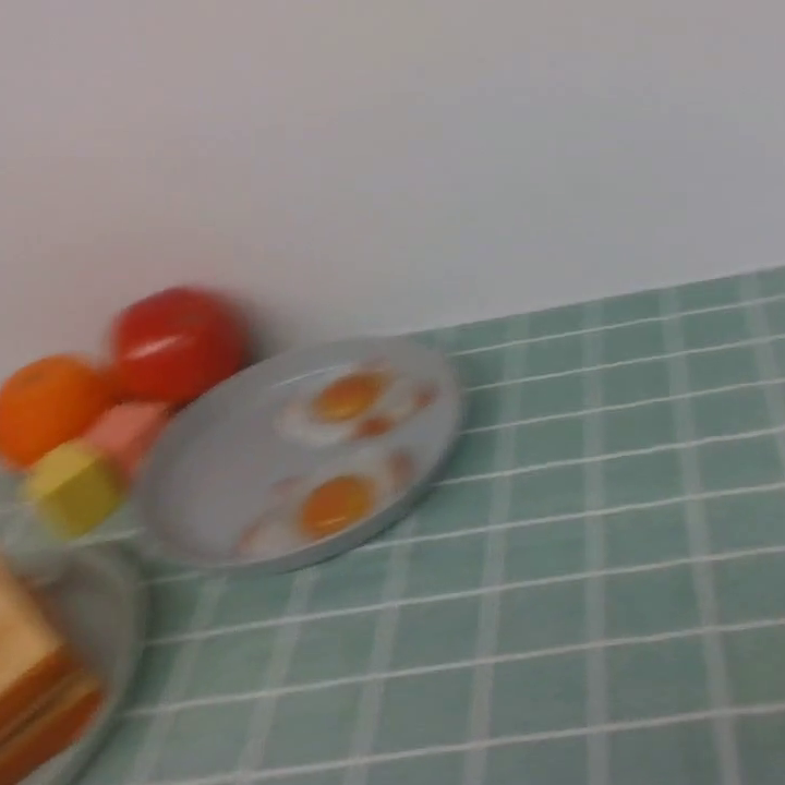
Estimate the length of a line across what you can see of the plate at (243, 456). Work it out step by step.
True span: about 18.5 cm
Edges: (140, 516), (463, 398)
Span in pixels = sqrt((463 - 140)^2 + (516 - 398)^2) = 344 px
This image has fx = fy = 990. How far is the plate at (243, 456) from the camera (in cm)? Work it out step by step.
Distance = focal length * true span / span in pixels = 990 * 18.5 / 344 = 53.2 cm
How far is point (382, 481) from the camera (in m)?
0.526
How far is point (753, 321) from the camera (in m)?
0.580
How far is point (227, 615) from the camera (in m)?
0.482
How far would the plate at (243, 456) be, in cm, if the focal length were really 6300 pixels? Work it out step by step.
Distance = focal length * true span / span in pixels = 6300 * 18.5 / 344 = 338.8 cm
